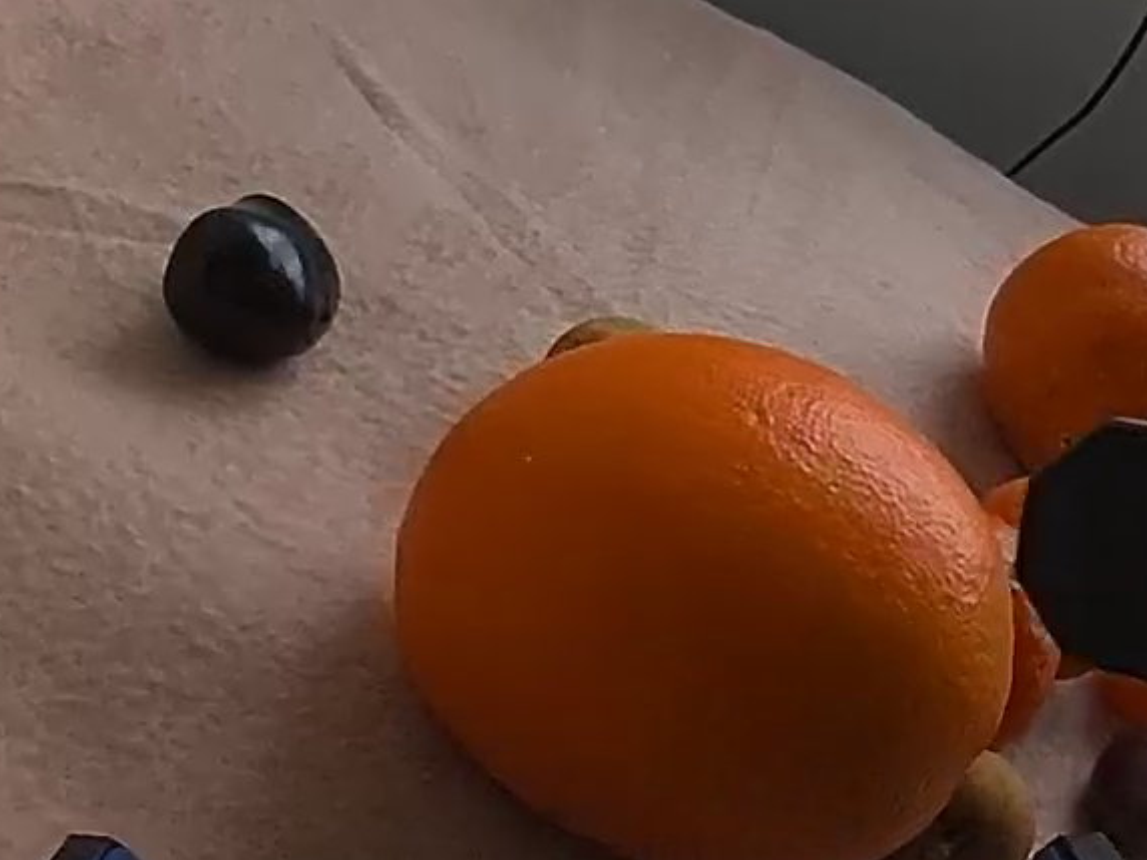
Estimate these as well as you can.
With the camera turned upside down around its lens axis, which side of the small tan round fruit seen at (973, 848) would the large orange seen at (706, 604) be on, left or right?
right
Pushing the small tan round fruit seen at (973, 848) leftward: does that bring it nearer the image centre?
yes
